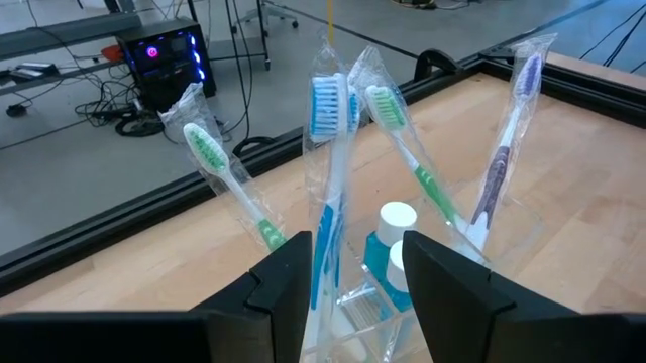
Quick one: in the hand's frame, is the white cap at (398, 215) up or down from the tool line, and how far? down by 2.8 cm
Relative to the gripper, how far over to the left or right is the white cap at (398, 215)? right by 3.2 cm
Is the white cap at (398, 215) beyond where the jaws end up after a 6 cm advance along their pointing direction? yes
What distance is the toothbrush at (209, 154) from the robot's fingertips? 9.6 cm
